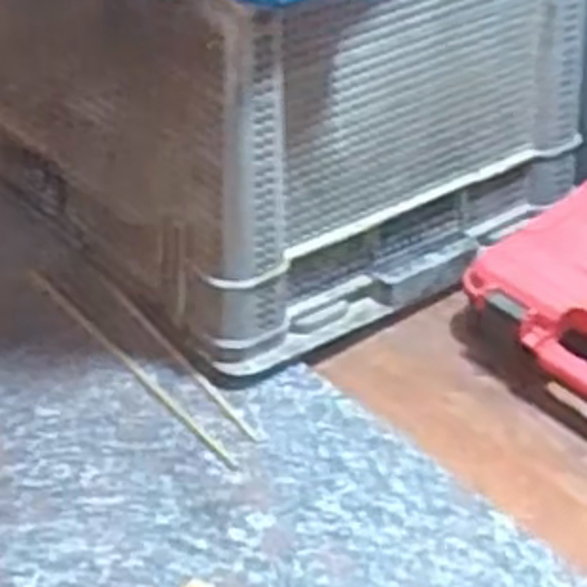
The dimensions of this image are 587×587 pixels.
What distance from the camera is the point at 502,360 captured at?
969 millimetres

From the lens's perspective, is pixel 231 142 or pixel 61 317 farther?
pixel 61 317

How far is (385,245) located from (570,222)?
0.168 meters

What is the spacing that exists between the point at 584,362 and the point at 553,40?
0.973 ft

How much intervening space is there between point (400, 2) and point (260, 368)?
12.42 inches

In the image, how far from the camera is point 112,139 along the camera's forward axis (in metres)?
0.997

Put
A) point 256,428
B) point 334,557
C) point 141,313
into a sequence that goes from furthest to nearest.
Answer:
point 141,313, point 256,428, point 334,557

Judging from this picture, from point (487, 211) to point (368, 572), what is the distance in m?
0.376

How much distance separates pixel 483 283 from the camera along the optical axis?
967 mm

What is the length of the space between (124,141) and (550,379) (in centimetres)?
40.3

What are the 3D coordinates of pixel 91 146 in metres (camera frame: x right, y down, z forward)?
(-0.181, -0.131, 1.026)

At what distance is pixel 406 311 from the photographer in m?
1.028

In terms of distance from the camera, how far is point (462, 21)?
0.959 metres

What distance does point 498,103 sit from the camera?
102.7 centimetres

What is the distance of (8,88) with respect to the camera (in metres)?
1.141

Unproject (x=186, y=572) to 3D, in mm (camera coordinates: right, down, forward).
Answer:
(-75, 192, 831)

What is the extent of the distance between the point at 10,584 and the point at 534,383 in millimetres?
432

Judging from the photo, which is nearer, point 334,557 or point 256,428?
point 334,557

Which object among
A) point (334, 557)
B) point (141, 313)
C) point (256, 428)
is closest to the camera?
point (334, 557)

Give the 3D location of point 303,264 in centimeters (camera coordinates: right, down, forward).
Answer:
(0.9, -2.5, 97.7)

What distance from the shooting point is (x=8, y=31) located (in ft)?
3.671

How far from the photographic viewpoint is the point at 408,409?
95.7 centimetres

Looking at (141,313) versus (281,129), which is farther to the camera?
(141,313)
